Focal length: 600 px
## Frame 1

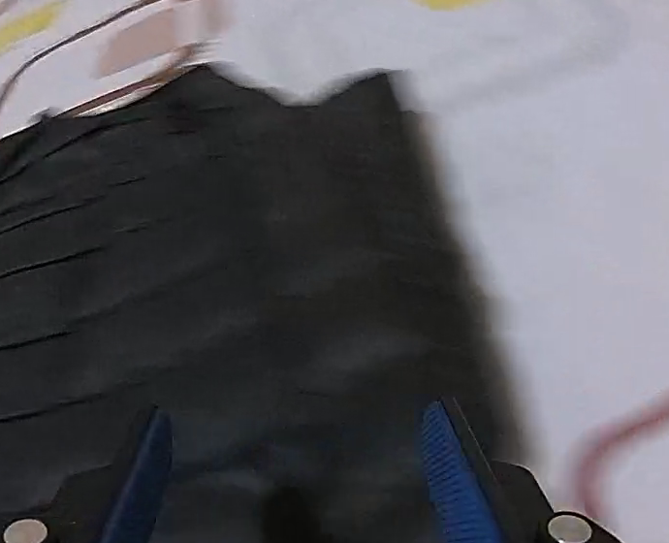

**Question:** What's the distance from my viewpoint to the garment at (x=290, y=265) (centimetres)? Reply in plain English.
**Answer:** Somewhere near 21.0 centimetres.

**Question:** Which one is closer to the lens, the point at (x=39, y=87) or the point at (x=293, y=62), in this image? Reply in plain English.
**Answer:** The point at (x=293, y=62) is closest.

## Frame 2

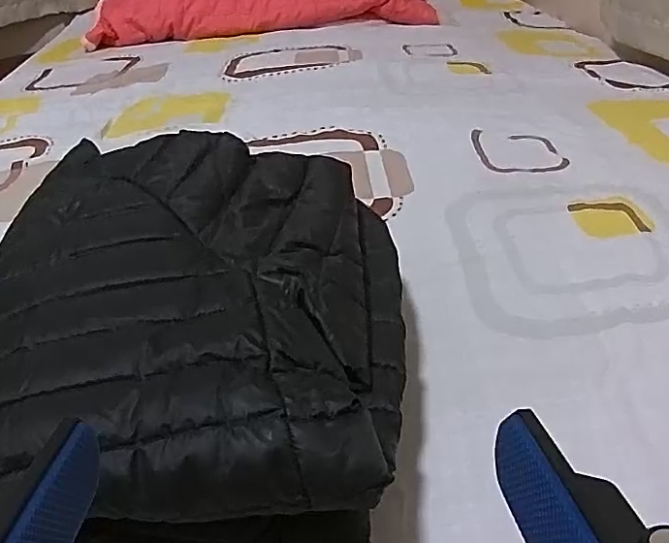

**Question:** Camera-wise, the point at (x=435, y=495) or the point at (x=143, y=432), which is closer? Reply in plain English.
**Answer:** The point at (x=143, y=432) is in front.

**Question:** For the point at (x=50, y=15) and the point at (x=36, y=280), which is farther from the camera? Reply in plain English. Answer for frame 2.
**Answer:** The point at (x=50, y=15) is further away.

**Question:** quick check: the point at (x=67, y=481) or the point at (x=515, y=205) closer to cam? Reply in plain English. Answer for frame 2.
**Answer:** The nearer one is the point at (x=67, y=481).

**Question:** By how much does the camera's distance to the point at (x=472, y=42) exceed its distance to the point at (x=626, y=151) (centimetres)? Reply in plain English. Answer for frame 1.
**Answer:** Just about 9.5 centimetres.

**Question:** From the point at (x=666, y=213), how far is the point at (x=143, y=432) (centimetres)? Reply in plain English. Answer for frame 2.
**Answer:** About 53.0 centimetres, straight-line.

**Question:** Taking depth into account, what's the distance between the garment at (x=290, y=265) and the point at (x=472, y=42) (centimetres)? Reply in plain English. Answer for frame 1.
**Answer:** About 22.2 centimetres, straight-line.

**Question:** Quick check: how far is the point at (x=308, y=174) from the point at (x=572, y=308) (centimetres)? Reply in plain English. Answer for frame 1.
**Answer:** Close to 11.5 centimetres.

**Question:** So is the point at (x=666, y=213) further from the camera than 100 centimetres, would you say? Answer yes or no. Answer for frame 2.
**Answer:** no

